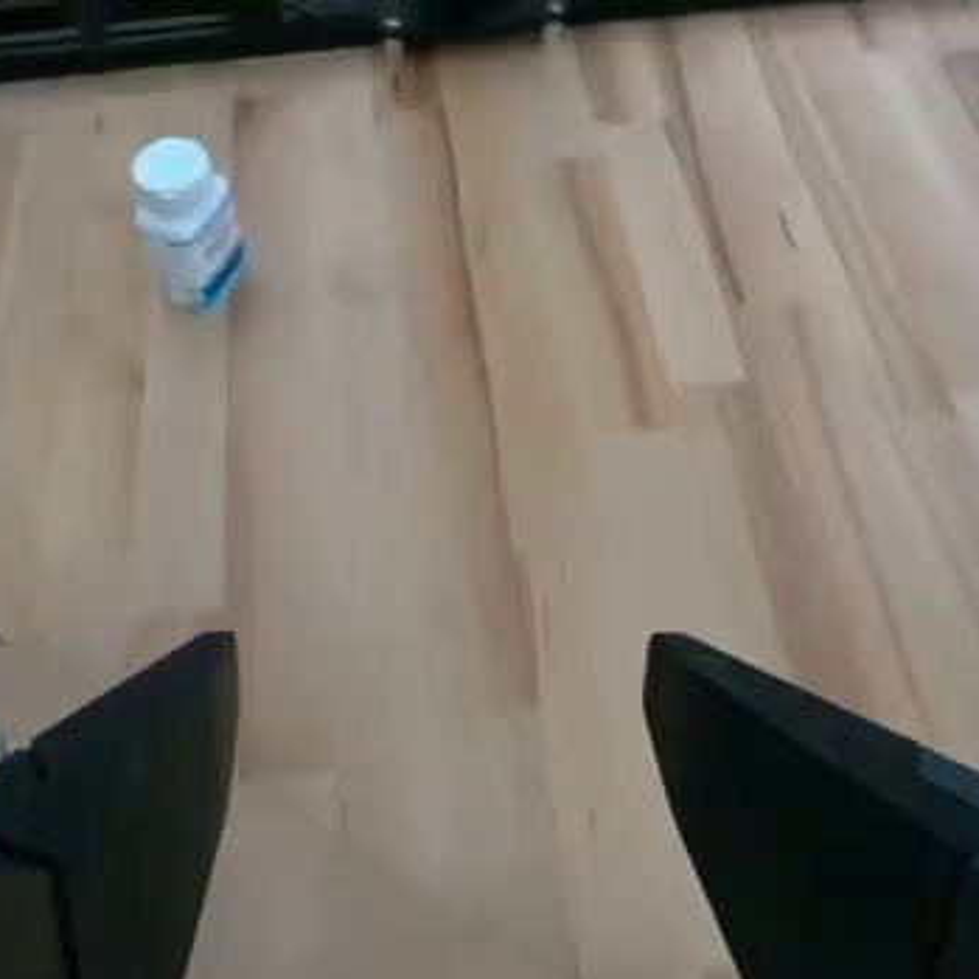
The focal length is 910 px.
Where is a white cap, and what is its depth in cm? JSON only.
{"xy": [169, 169], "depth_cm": 45.5}
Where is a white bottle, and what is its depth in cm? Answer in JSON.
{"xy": [189, 225], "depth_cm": 46.7}
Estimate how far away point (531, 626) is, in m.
0.414
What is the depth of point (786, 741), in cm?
7.7
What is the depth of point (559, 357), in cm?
48.7
